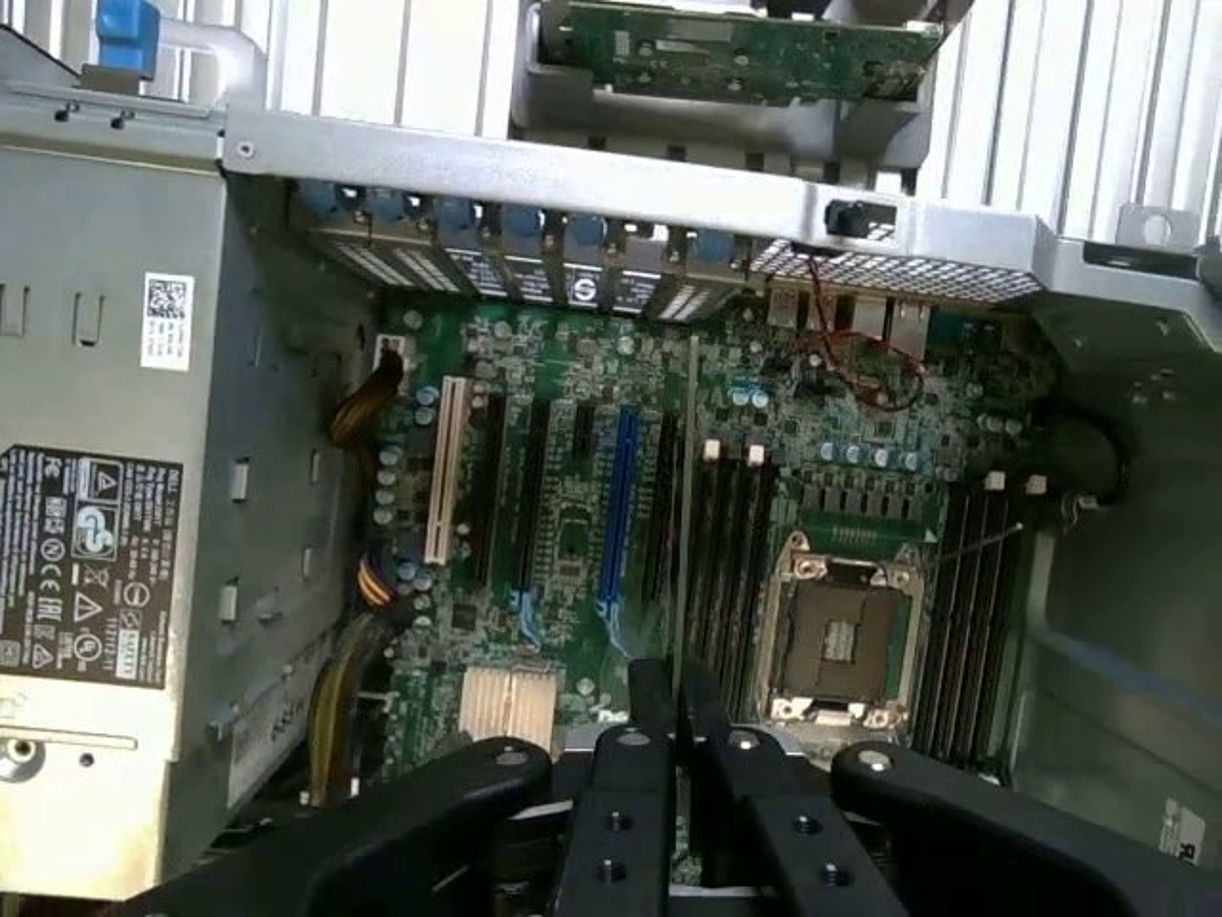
Suppose you list the objects from nearest to farthest relative to the camera. Is the white sticker at <167, 291> listed later than the green expansion card at <638, 48>? No
Seen from the reverse side of a transparent slide of this photo, which side of the green expansion card at <638, 48> is the small white label at <270, 726> on: left or right? Right
A curtain drawn across the picture starting from the left side would cover which first, the green expansion card at <638, 48> or the white sticker at <167, 291>? The white sticker
If this photo were converted to a disparity image with closer points shown lighter, which would be lighter, the green expansion card at <638, 48> or the white sticker at <167, 291>? The white sticker
